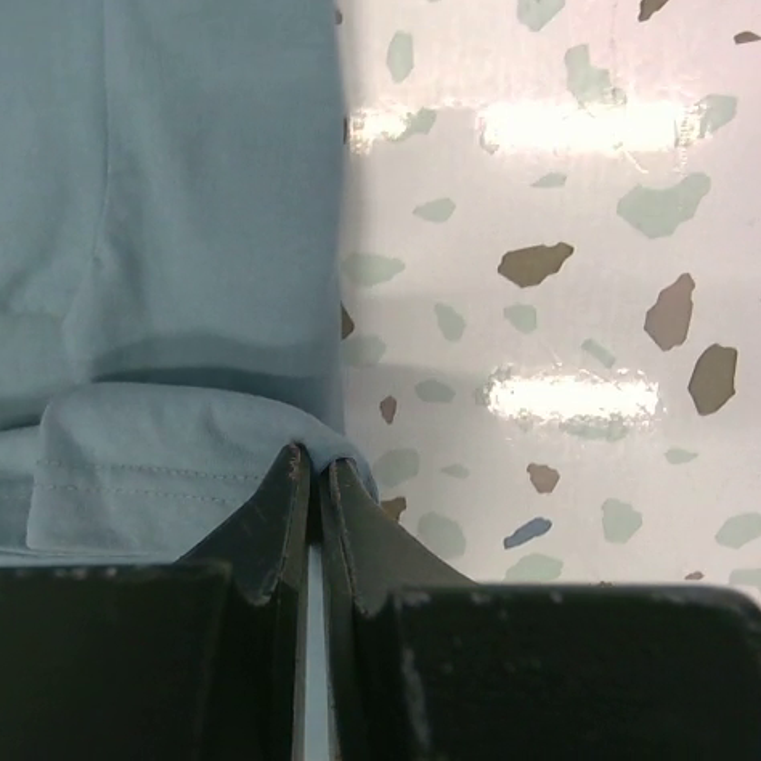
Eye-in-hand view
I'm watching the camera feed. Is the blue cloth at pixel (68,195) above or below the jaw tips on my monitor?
above
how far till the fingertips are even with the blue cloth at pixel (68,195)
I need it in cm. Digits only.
7.3
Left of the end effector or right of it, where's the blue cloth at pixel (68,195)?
left
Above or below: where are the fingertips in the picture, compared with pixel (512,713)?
above
